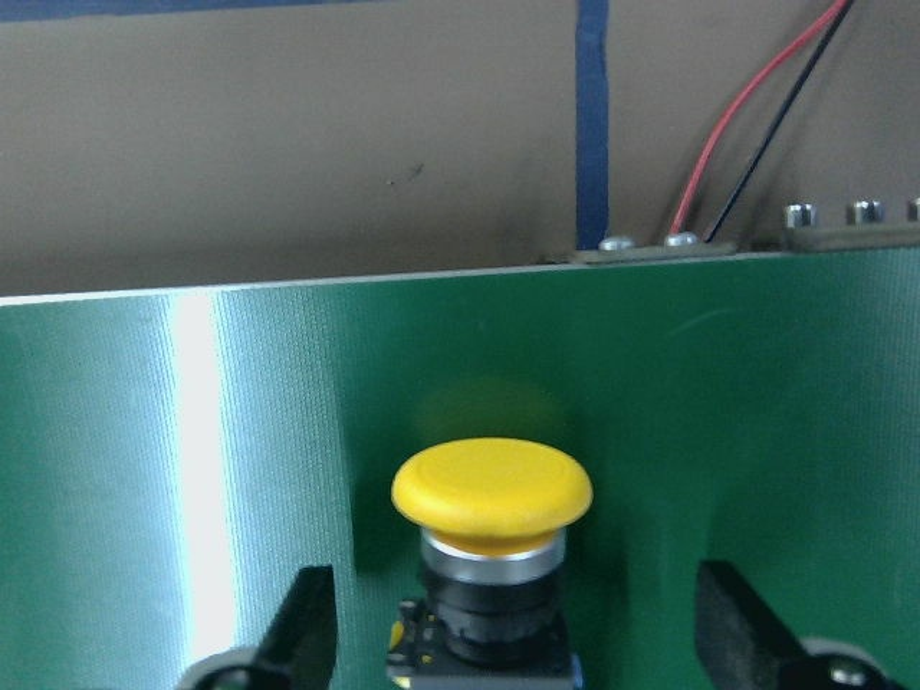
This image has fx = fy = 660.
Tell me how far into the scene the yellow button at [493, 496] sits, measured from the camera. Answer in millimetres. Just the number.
130
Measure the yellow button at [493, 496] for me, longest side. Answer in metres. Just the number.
0.041
